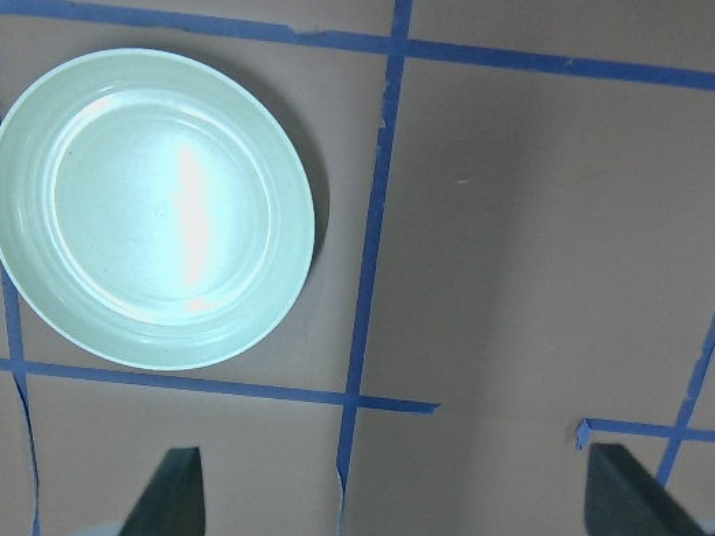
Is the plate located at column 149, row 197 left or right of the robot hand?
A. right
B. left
B
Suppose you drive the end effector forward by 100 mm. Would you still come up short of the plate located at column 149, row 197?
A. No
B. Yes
B
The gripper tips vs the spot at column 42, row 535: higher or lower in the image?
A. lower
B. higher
B
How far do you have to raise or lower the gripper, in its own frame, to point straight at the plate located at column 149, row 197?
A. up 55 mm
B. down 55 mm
A
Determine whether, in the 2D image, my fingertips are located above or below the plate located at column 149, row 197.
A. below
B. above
A
